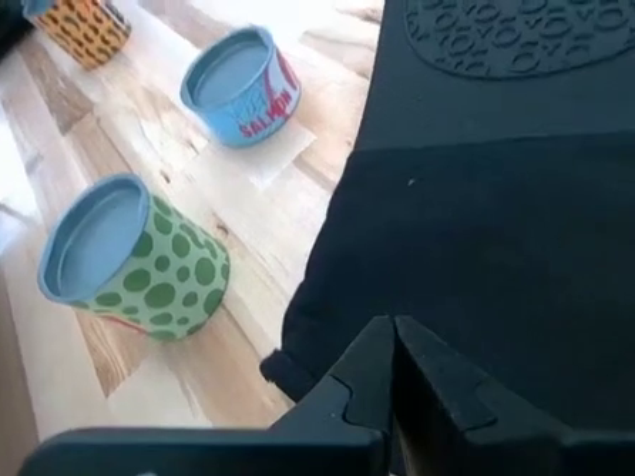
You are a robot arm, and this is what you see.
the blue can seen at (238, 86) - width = 6.0 cm
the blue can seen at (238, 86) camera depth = 27.3 cm
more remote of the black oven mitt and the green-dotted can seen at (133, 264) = The green-dotted can
